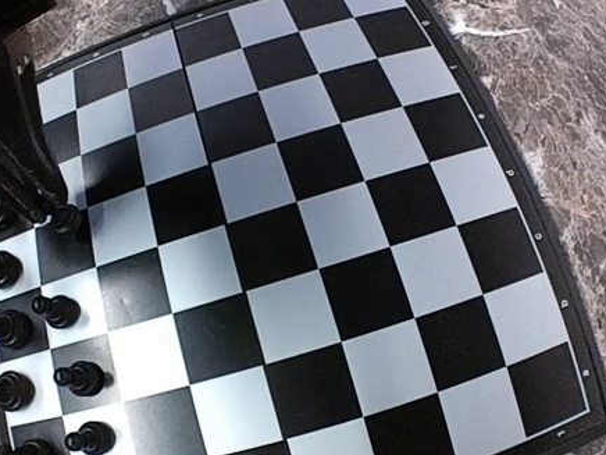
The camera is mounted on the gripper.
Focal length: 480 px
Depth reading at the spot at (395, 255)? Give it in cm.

19.8

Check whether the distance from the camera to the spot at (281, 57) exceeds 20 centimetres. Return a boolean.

True

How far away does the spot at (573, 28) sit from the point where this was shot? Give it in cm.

25.8

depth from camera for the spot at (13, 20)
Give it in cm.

13.5

